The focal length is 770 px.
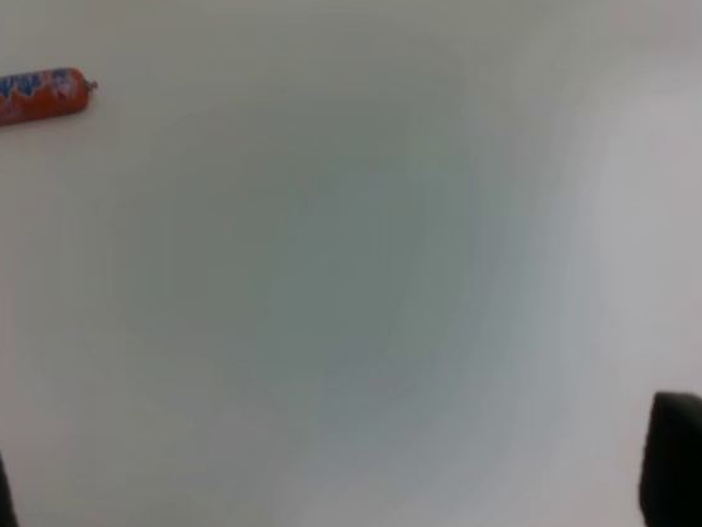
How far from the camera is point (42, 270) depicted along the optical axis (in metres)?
0.440

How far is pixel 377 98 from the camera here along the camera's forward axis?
517 mm

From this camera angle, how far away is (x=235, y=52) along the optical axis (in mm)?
546

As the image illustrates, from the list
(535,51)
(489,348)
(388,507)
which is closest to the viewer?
(388,507)

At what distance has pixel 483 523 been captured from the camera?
35.1 centimetres

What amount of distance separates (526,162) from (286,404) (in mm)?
217

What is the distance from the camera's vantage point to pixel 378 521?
352 mm

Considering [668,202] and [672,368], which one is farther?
[668,202]

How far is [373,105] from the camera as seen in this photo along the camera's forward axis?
1.683ft

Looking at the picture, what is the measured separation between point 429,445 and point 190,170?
0.227 meters

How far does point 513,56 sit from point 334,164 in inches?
6.23

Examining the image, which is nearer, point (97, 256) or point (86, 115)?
point (97, 256)

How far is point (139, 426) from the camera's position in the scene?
38.3cm

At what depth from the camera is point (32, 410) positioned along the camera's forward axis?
38.9cm

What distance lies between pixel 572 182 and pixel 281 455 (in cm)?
24.3

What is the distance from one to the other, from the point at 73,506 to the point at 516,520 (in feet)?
0.669

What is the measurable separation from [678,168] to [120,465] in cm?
36.5

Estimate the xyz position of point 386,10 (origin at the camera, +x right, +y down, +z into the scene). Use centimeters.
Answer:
(2.6, -18.3, 57.0)

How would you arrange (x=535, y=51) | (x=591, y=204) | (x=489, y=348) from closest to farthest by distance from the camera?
(x=489, y=348)
(x=591, y=204)
(x=535, y=51)

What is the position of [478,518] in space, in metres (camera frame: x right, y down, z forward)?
(0.059, 0.118, 0.352)

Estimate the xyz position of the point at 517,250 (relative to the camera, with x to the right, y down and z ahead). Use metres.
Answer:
(0.096, -0.008, 0.443)

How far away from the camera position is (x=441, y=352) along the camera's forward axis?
1.327 feet
